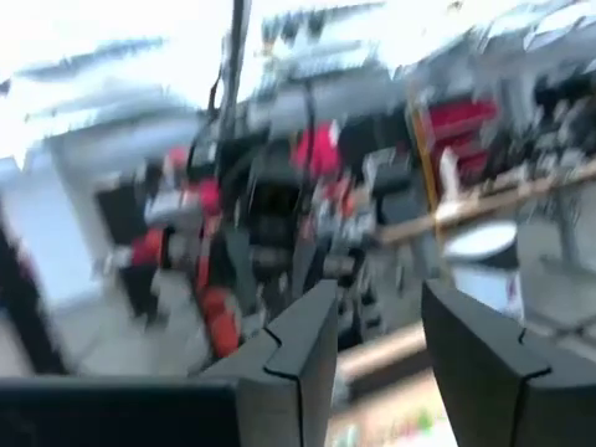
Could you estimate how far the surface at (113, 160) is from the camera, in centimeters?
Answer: Approx. 504.7 centimeters
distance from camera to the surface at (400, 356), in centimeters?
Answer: Approx. 82.1 centimeters
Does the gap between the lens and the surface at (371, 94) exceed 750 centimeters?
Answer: No
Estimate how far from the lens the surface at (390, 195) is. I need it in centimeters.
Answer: Approx. 238.8 centimeters
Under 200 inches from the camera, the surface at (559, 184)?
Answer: Yes
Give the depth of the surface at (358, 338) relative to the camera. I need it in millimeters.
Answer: Approx. 2457 millimeters
